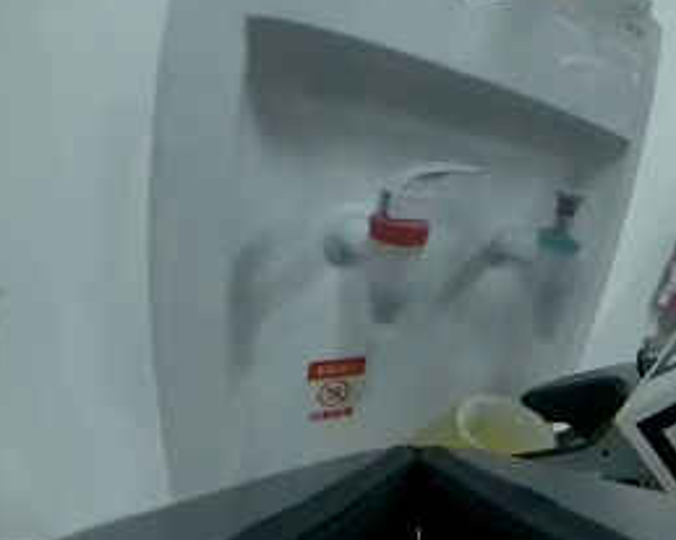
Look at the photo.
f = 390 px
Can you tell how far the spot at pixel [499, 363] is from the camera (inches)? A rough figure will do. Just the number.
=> 11
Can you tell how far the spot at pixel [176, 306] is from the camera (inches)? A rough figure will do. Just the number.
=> 6
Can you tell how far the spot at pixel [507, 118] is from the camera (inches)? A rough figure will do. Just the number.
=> 7
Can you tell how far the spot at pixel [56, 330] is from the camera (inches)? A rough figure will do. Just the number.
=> 15
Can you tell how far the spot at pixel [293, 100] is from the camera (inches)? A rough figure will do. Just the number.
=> 5
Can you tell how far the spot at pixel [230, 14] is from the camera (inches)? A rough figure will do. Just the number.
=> 5
